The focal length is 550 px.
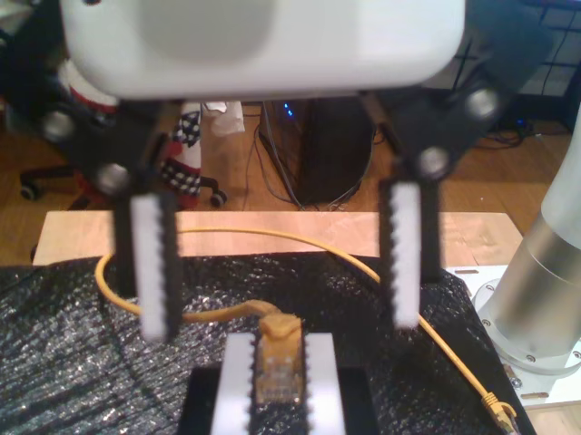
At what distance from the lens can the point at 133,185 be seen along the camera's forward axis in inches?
5.79

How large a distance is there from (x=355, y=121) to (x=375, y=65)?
1.657m

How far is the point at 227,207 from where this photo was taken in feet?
6.300

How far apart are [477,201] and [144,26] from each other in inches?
86.30

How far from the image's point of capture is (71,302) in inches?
18.72

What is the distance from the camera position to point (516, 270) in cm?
54.6

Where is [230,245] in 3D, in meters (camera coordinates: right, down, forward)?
(-0.070, 0.027, 0.632)

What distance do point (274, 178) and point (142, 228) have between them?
6.338 feet

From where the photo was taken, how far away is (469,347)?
1.584ft

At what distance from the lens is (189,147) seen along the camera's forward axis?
3.991 feet

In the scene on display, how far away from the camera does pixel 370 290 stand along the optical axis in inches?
20.47

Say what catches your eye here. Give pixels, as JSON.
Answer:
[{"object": "plug", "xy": [277, 363]}, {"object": "cable", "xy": [300, 239]}]

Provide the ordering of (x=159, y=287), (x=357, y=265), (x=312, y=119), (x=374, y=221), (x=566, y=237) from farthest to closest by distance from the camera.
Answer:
1. (x=312, y=119)
2. (x=374, y=221)
3. (x=357, y=265)
4. (x=566, y=237)
5. (x=159, y=287)

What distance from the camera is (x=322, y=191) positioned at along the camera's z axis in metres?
1.920

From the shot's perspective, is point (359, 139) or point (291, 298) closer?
point (291, 298)

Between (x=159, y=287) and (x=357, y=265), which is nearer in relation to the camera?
(x=159, y=287)

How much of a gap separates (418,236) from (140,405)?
0.323 m

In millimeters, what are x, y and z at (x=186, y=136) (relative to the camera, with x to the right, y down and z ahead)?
(-226, -184, 1192)
